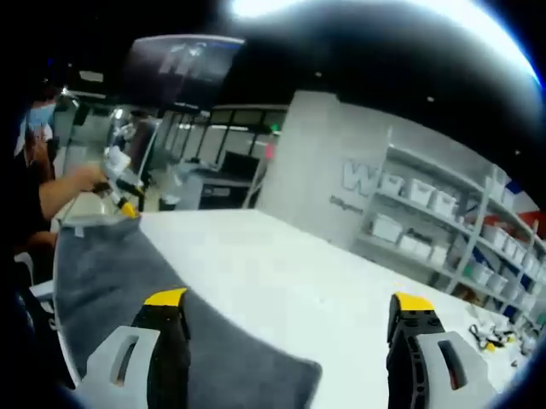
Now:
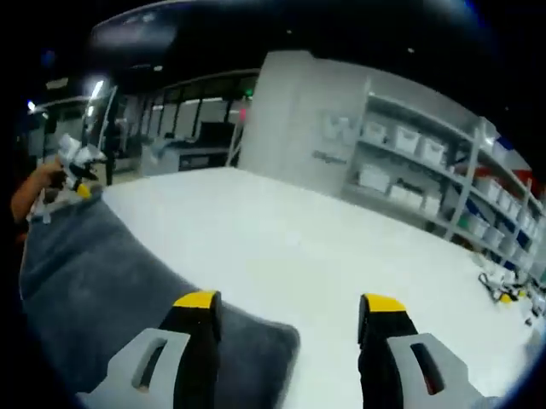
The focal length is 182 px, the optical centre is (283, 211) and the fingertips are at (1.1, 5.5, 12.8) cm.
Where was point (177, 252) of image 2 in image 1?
[212, 290]
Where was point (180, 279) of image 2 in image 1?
[226, 319]
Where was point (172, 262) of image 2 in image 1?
[212, 300]
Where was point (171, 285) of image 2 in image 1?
[222, 327]
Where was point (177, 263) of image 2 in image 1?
[218, 303]
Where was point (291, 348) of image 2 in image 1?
[312, 382]
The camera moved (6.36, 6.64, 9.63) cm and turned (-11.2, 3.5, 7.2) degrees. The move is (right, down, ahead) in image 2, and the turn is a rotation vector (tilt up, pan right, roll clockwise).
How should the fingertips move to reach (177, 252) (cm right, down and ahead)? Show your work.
Same point in image 1: (212, 290)
Lens distortion: too large to triangulate
Estimated depth ≈ 28.3 cm
Right of the camera ≈ -19.3 cm
Down from the camera ≈ 7.5 cm
From the fingertips = (right, down, depth) - fingertips = (-19.3, 7.5, 28.3) - (1.1, 5.5, 12.8) = (-20.4, 2.0, 15.5) cm
Between the fingers? no
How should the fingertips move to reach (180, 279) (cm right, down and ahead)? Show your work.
Same point in image 1: (226, 319)
Lens distortion: too large to triangulate
Estimated depth ≈ 22.4 cm
Right of the camera ≈ -15.2 cm
Down from the camera ≈ 10.0 cm
From the fingertips = (right, down, depth) - fingertips = (-15.2, 10.0, 22.4) - (1.1, 5.5, 12.8) = (-16.3, 4.5, 9.6) cm
Between the fingers? no
